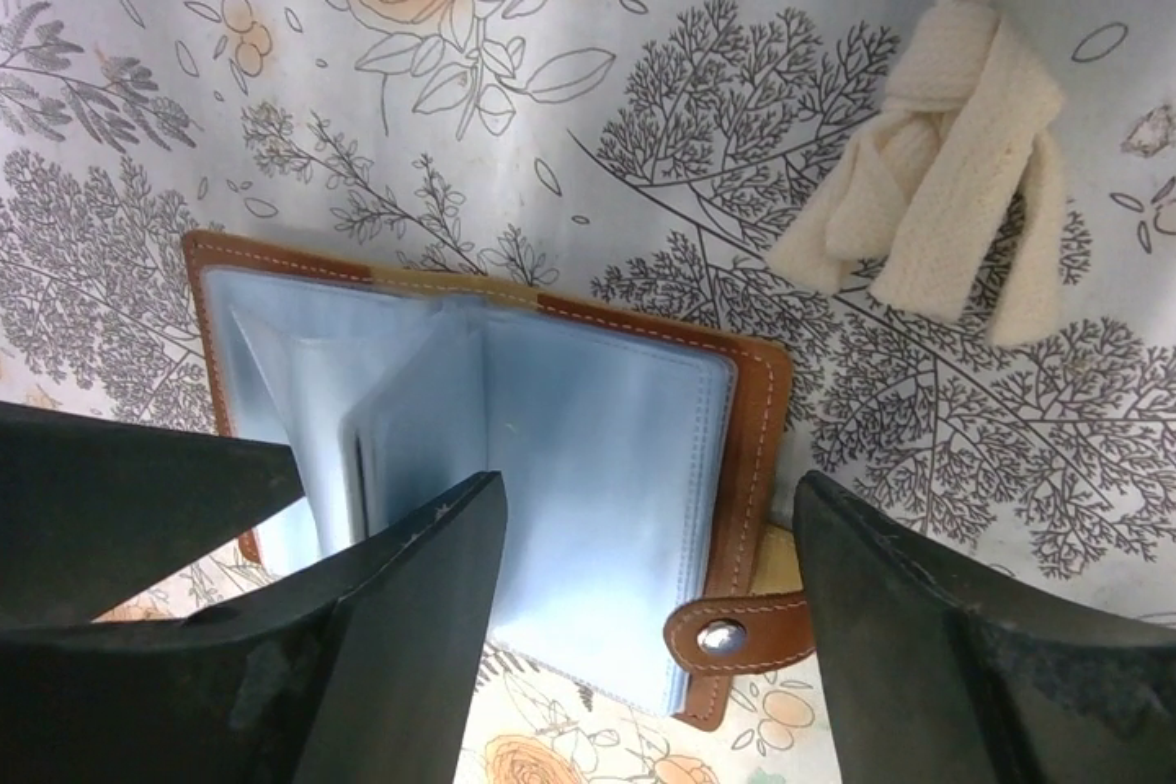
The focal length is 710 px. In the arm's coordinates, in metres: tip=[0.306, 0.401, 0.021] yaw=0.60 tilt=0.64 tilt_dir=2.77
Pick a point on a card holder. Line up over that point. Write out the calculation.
Card holder: pixel (717, 530)
Where the gripper would land: (659, 472)
Gap right in the picture ≈ 0.013 m
Gap up in the picture ≈ -0.015 m
Picture right, in the arm's axes = (cos(yaw), sin(yaw)) = (cos(0.60), sin(0.60)) = (0.825, 0.565)
Picture up, in the arm's axes = (-sin(yaw), cos(yaw)) = (-0.565, 0.825)
Move = gap right * picture right + gap up * picture up = 0.013 * (0.825, 0.565) + (-0.015) * (-0.565, 0.825) = (0.019, -0.005) m
Target = tip + move = (0.306, 0.401) + (0.019, -0.005) = (0.325, 0.396) m
Length of the move = sqrt(0.019^2 + (-0.005)^2) = 0.01965 m
Already lined up (within 0.02 m)? 0.01965 < 0.02, so yes
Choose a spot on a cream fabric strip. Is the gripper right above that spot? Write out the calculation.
Cream fabric strip: pixel (953, 147)
Where the gripper would land: (659, 472)
Gap right in the picture ≈ 0.052 m
Gap up in the picture ≈ 0.067 m
Picture right, in the arm's axes = (cos(yaw), sin(yaw)) = (cos(0.60), sin(0.60)) = (0.825, 0.565)
Picture up, in the arm's axes = (-sin(yaw), cos(yaw)) = (-0.565, 0.825)
Move = gap right * picture right + gap up * picture up = 0.052 * (0.825, 0.565) + 0.067 * (-0.565, 0.825) = (0.005, 0.085) m
Target = tip + move = (0.306, 0.401) + (0.005, 0.085) = (0.311, 0.486) m
Length of the move = sqrt(0.005^2 + 0.085^2) = 0.085 m
Lined up (within 0.02 m)? 0.085 >= 0.02, so no
